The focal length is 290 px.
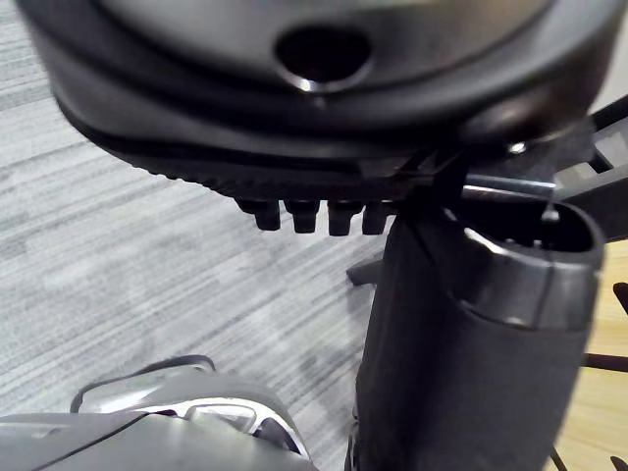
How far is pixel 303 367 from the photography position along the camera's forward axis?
58.3 cm

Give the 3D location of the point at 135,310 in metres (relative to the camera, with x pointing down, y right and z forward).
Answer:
(0.098, -0.338, 0.517)

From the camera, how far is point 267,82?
0.140ft

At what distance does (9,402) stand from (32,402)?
35 mm

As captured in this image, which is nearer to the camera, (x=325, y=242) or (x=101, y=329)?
(x=101, y=329)

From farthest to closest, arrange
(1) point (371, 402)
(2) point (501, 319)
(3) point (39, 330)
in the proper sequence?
(3) point (39, 330) > (1) point (371, 402) > (2) point (501, 319)

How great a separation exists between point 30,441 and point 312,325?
1.709 ft

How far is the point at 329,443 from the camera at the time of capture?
57.3 centimetres

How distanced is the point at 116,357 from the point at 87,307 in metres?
0.100

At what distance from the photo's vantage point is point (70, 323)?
49.3 cm

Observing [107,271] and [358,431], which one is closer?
[358,431]

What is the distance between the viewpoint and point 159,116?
4.8 cm

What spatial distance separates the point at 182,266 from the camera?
21.62 inches

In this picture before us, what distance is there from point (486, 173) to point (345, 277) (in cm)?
59.7

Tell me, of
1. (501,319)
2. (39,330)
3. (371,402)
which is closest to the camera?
(501,319)

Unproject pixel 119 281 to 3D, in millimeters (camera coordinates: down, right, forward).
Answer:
(46, -369, 519)

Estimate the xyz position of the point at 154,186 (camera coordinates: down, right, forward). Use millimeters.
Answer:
(-131, -331, 559)

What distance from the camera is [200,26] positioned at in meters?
0.037

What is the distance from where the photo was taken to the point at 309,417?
1.871 ft

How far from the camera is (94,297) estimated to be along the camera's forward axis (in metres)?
0.508

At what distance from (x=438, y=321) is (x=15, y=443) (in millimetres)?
145

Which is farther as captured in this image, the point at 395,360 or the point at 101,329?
the point at 101,329

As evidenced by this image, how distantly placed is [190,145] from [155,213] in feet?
1.918
